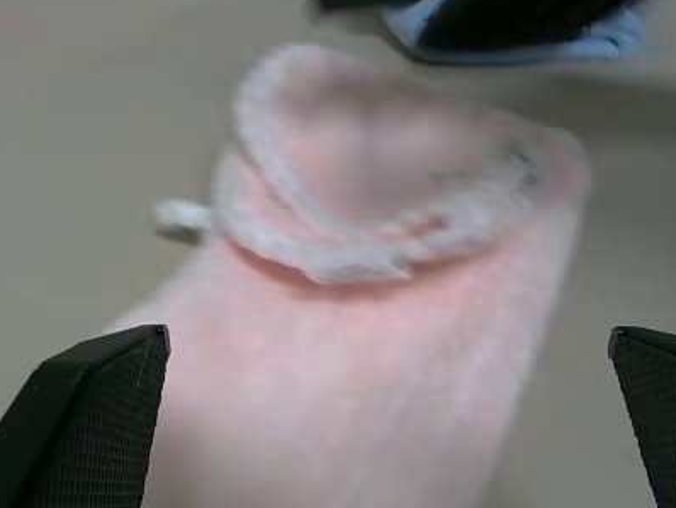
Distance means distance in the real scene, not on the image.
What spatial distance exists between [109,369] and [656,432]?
0.073m

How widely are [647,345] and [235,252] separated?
0.156 m

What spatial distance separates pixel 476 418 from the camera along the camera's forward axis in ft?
0.571

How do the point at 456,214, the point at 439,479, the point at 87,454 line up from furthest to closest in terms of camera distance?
the point at 456,214 → the point at 439,479 → the point at 87,454

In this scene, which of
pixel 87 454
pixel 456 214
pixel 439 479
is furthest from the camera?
pixel 456 214

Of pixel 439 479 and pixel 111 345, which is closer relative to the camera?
pixel 111 345

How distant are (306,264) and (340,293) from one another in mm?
14

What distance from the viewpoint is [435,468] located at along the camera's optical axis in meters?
0.163

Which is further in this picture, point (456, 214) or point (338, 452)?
point (456, 214)

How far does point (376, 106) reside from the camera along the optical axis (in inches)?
11.94

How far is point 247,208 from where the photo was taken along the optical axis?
9.73 inches

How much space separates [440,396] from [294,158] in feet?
0.419

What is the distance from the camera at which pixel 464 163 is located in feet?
0.867

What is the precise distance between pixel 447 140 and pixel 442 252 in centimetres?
7.8

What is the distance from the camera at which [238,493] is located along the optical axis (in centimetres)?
15.7

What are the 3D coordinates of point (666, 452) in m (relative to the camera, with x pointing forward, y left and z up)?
(0.089, -0.044, -0.027)

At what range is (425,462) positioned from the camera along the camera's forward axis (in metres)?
0.164

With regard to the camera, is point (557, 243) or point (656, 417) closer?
point (656, 417)

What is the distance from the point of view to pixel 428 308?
20.6 centimetres

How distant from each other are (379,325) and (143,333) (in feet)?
0.372

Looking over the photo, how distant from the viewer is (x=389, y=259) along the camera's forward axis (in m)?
0.211

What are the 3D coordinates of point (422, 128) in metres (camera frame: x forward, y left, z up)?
(0.288, -0.035, 0.053)

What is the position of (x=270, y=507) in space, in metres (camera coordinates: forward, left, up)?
(0.155, 0.016, -0.060)
